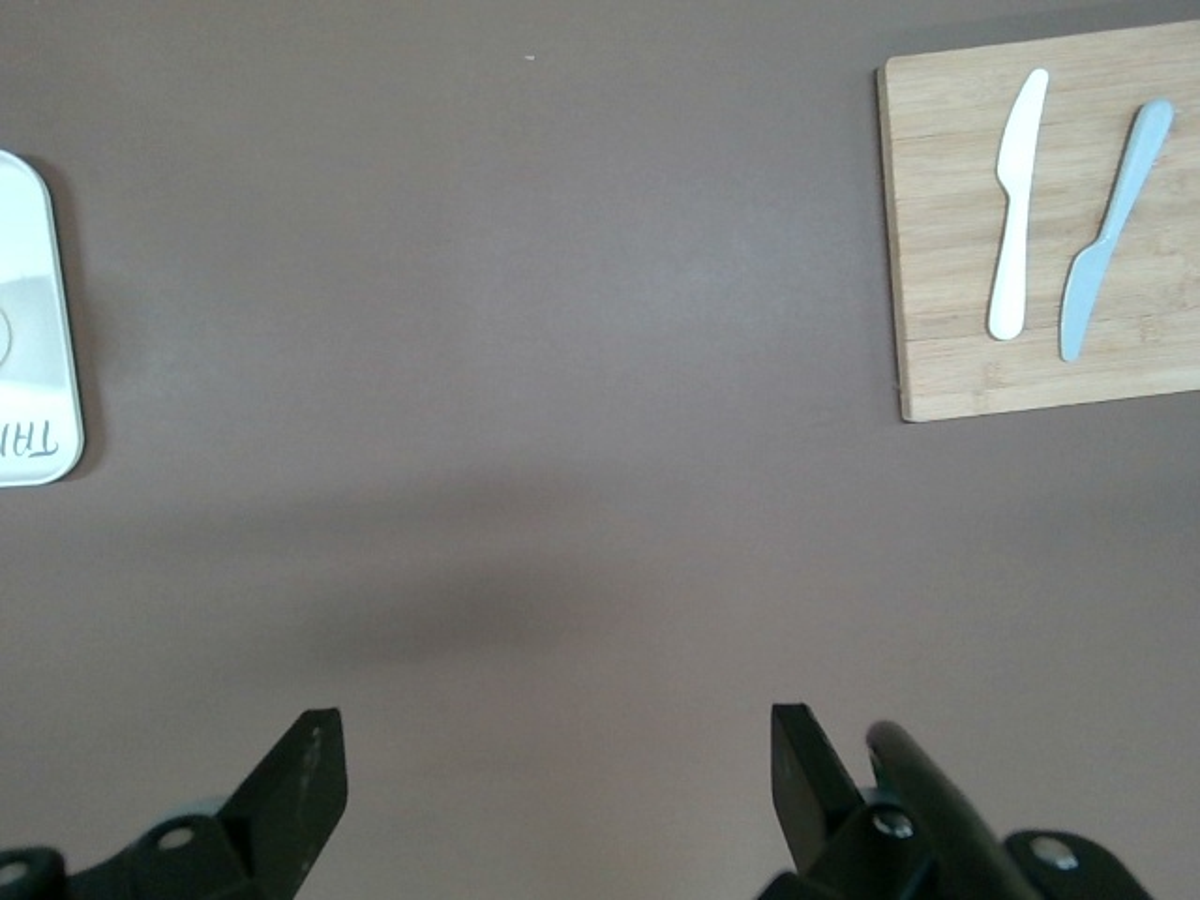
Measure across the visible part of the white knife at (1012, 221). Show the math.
True size: about 16.6 cm
Endpoints: (1001, 338), (1026, 78)
Size in the image = sqrt((1026 - 1001)^2 + (338 - 78)^2) = 261 px
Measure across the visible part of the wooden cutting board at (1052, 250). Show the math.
True size: about 23.5 cm
Endpoints: (1037, 42), (1064, 403)
Size in the image = sqrt((1064 - 1037)^2 + (403 - 42)^2) = 362 px
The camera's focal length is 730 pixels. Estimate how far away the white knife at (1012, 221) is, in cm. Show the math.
Distance = focal length * true size / size in the image = 730 * 16.6 / 261 = 46.4 cm
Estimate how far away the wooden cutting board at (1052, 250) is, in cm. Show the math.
Distance = focal length * true size / size in the image = 730 * 23.5 / 362 = 47.4 cm
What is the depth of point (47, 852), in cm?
9.9
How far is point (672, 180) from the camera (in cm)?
48.6
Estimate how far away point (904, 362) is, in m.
0.49
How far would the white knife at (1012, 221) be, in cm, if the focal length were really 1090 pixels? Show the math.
Distance = focal length * true size / size in the image = 1090 * 16.6 / 261 = 69.3 cm
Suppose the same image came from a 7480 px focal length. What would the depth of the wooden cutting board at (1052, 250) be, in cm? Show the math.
Distance = focal length * true size / size in the image = 7480 * 23.5 / 362 = 485.6 cm
